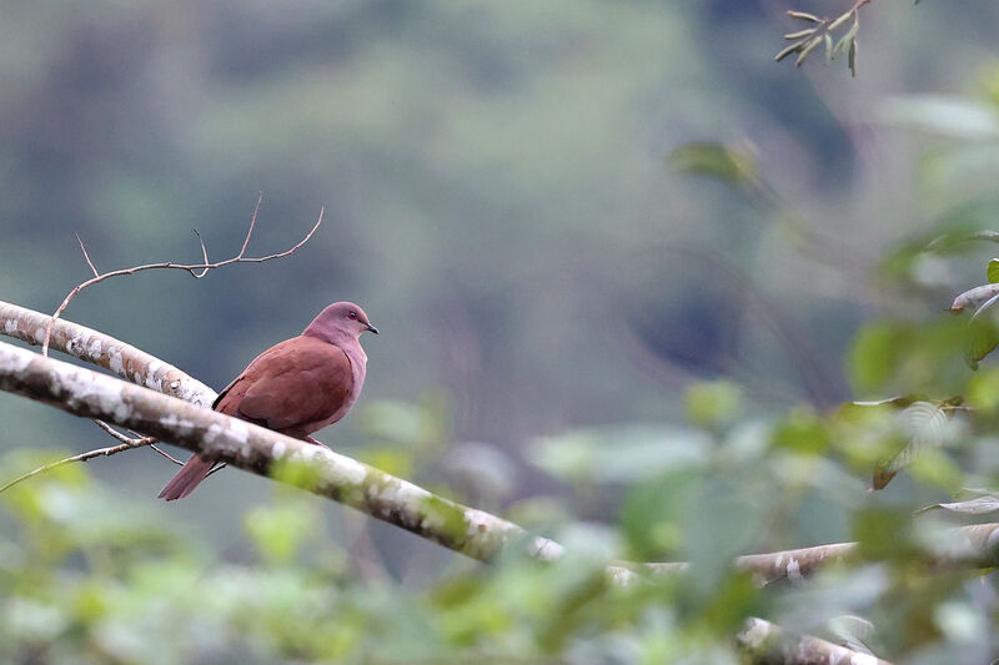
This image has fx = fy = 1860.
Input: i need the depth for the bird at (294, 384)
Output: about 186 cm
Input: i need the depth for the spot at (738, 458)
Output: about 95 cm
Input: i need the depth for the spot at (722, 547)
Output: about 94 cm
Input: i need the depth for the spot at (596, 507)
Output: about 101 cm
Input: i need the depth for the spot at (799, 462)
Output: about 96 cm
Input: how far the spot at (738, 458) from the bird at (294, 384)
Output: about 96 cm
